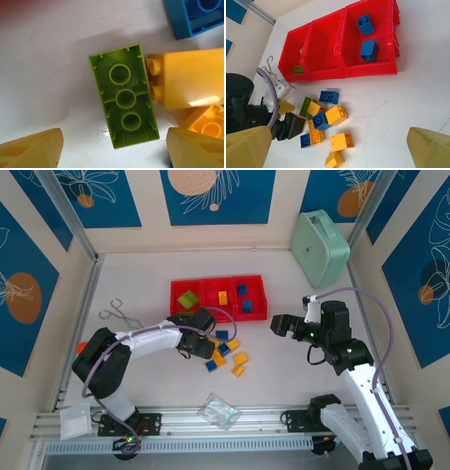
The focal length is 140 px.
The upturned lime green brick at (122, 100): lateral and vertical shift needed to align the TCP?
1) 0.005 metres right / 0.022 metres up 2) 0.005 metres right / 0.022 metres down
1
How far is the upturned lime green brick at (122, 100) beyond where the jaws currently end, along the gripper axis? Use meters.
0.009 metres
